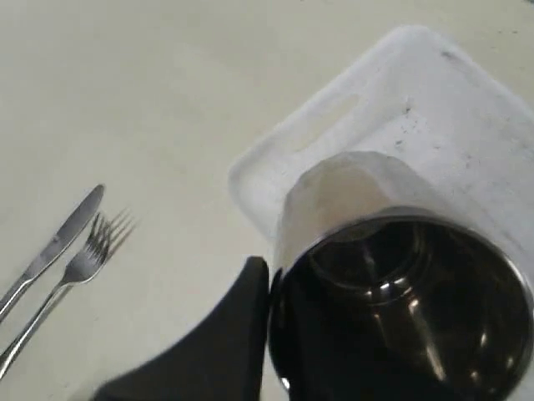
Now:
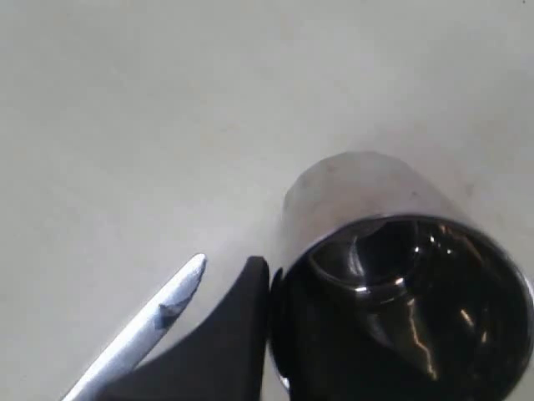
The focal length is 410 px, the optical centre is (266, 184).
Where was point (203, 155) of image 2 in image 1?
[100, 128]
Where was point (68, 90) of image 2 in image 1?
[33, 101]
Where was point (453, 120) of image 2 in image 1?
[247, 86]
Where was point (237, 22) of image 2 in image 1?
[122, 46]
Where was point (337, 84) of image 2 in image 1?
[178, 74]
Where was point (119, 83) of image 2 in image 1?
[58, 93]
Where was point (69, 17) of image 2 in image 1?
[35, 59]
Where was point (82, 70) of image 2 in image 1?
[40, 88]
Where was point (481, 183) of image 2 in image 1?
[261, 125]
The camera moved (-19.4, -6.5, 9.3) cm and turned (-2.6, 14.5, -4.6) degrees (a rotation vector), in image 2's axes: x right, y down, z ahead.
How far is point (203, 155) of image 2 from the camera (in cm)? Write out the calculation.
In image 1: (100, 128)
Lens distortion: small
Corrected for the turn = (100, 128) rotated by (2.6, -14.5, 4.6) degrees = (-33, 79)
Disparity in x = -33 − 203 = -236 px
Pixels from centre = -33 − 266 = -299 px
Depth = (focal length × move right − pixels from centre × move ahead) ÷ disparity = (410 × (-19.4) − (-299) × 9.3) ÷ (-236) = (-7954 − (-2780.7)) ÷ (-236) = -5173.3 ÷ (-236) = 21.9 cm
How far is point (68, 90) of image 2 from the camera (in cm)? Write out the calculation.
In image 1: (33, 101)
Lens distortion: small
Corrected for the turn = (33, 101) rotated by (2.6, -14.5, 4.6) degrees = (-125, 34)
Disparity in x = -125 − 68 = -193 px
Pixels from centre = -125 − 266 = -391 px
Depth = (focal length × move right − pixels from centre × move ahead) ÷ disparity = (410 × (-19.4) − (-391) × 9.3) ÷ (-193) = (-7954 − (-3636.3)) ÷ (-193) = -4317.7 ÷ (-193) = 22.4 cm
